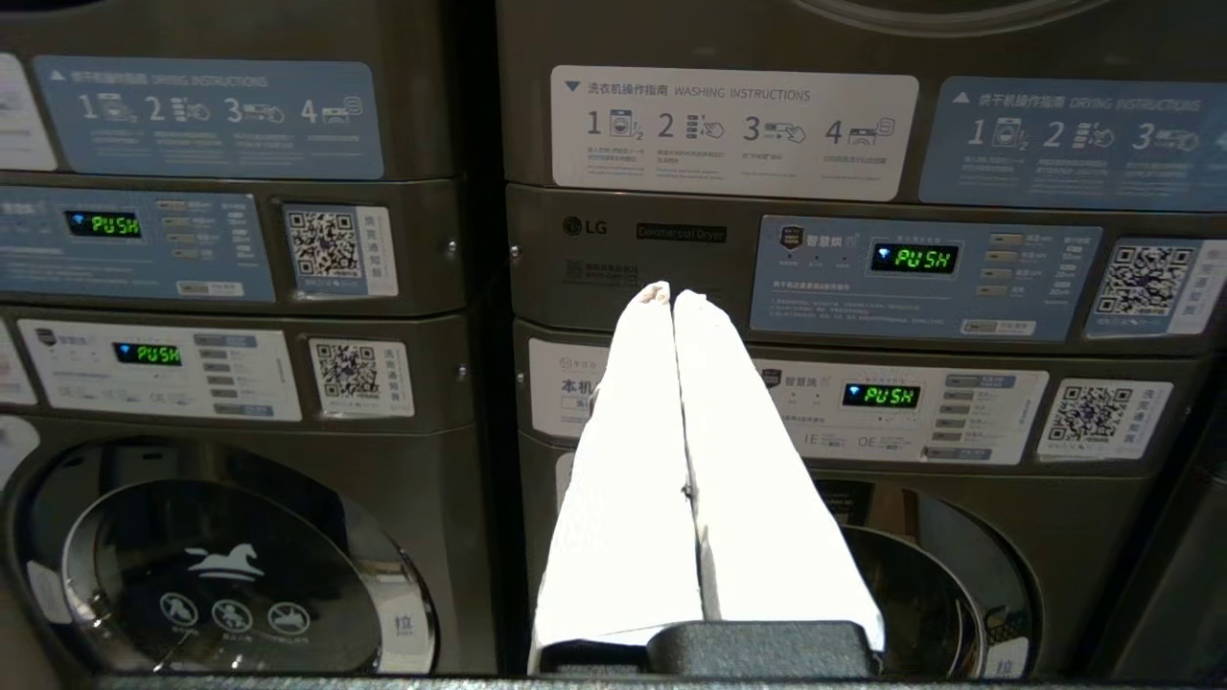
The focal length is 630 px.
[request] To look directly at the white horse logo, should a person sharing the camera's viewpoint turn right or left?
A. right
B. left
[reply] B
[request] When the white horse logo is dragged toward the photo's centre, which side of it leads, left or right?
A. left
B. right
[reply] B
